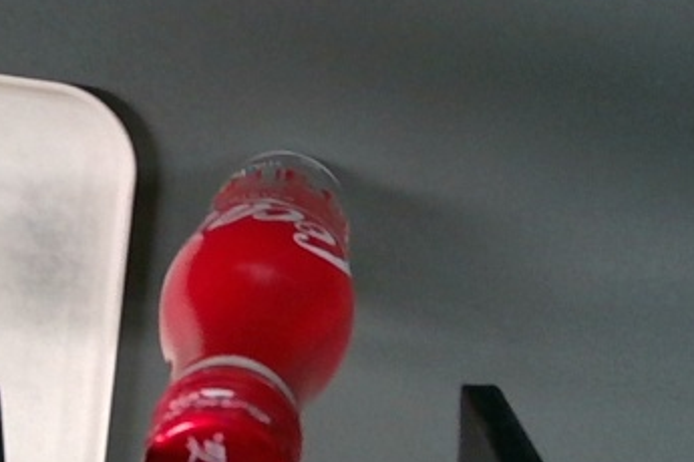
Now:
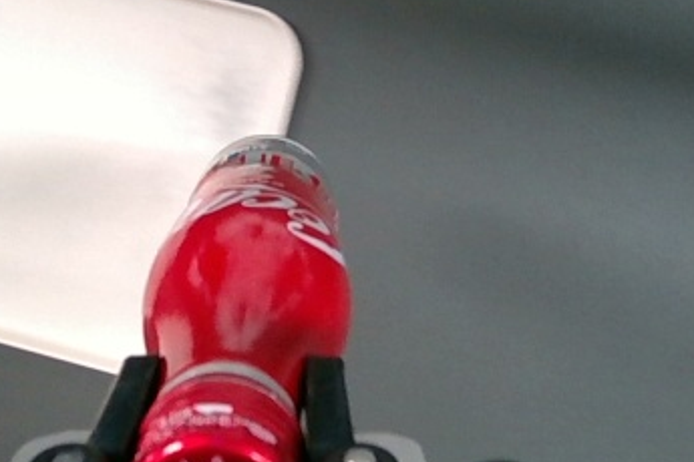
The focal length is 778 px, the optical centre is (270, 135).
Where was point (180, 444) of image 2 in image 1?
moved
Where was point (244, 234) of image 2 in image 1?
moved
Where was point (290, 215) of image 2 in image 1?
moved
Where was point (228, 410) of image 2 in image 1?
moved
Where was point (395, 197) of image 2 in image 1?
hidden
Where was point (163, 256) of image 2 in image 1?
moved
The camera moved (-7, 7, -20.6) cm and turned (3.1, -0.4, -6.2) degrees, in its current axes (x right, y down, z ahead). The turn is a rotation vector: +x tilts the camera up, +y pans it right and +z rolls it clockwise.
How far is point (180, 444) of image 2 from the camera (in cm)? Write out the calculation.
In image 1: it moved, so can't triangulate
Estimated depth ≈ 11.4 cm
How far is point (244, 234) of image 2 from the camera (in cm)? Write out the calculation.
In image 1: it moved, so can't triangulate
Estimated depth ≈ 17.1 cm
